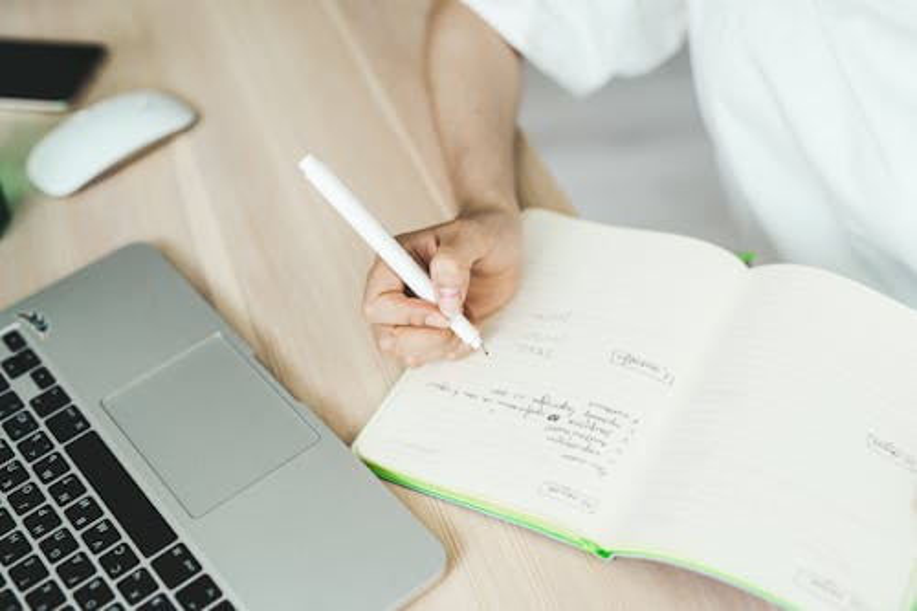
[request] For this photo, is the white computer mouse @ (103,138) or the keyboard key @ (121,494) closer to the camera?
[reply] the keyboard key
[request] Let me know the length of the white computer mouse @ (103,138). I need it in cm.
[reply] 10.5 centimeters
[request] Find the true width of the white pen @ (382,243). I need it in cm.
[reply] 1.1 centimeters
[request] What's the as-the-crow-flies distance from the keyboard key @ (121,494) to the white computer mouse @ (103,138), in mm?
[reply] 272 millimeters
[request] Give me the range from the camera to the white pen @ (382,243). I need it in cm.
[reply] 76.1 centimeters
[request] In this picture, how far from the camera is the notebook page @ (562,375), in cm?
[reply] 76.2 centimeters
